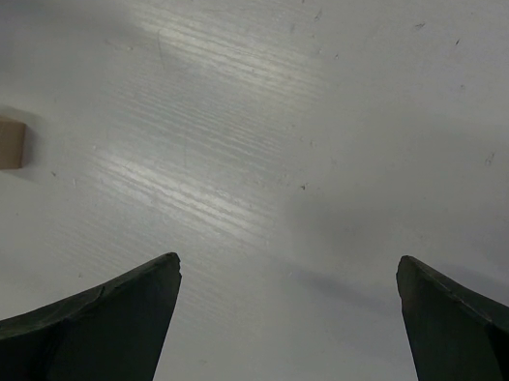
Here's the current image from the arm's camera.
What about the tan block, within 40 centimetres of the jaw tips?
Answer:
yes
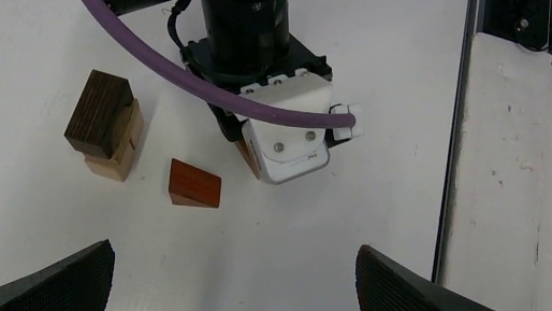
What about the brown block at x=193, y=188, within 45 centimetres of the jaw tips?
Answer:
yes
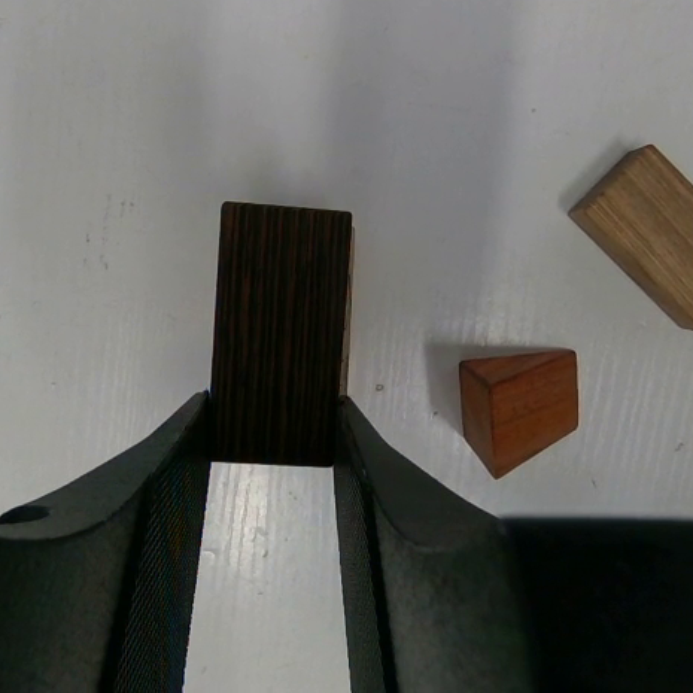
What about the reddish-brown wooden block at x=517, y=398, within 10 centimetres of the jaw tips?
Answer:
yes
